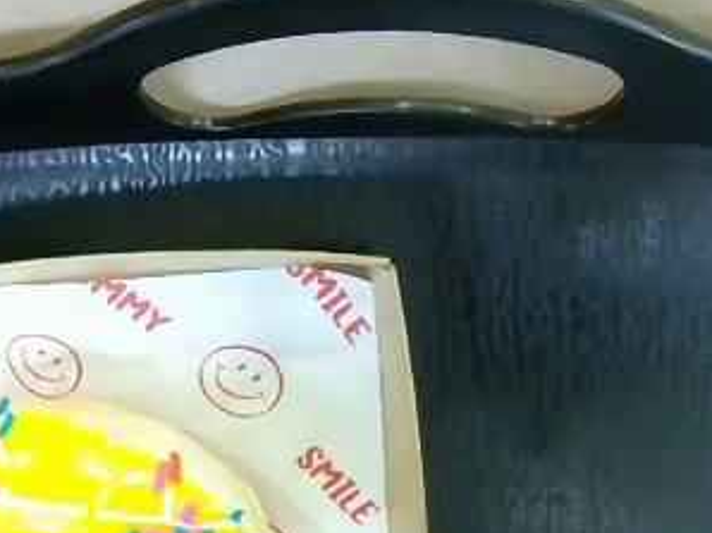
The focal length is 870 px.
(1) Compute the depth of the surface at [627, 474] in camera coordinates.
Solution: approximately 180 mm
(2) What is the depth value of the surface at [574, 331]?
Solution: approximately 171 mm
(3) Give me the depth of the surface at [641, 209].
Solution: approximately 162 mm
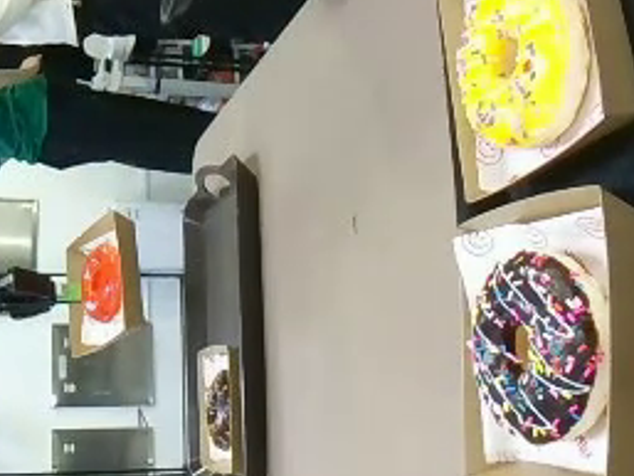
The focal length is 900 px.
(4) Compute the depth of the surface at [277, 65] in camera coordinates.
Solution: approximately 920 mm
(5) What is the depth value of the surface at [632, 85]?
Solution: approximately 392 mm
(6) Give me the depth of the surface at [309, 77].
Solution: approximately 824 mm
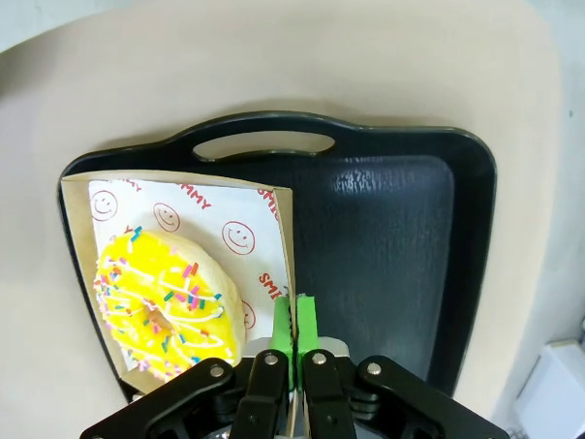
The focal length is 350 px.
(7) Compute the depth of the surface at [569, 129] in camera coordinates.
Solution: approximately 954 mm
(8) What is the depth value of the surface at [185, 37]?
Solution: approximately 192 mm
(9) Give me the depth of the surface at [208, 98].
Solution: approximately 205 mm
